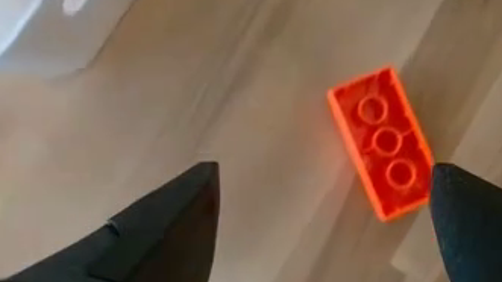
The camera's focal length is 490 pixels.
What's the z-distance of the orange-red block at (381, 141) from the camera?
22.6 centimeters

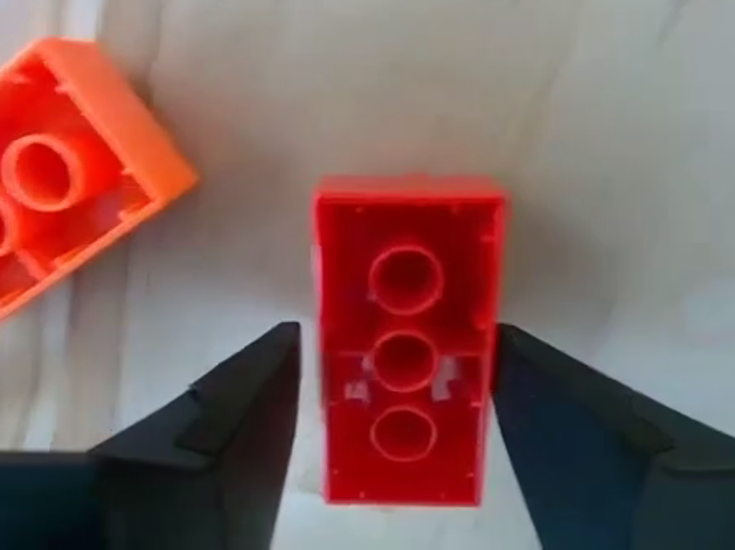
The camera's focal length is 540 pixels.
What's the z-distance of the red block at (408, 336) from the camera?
9.3 centimeters

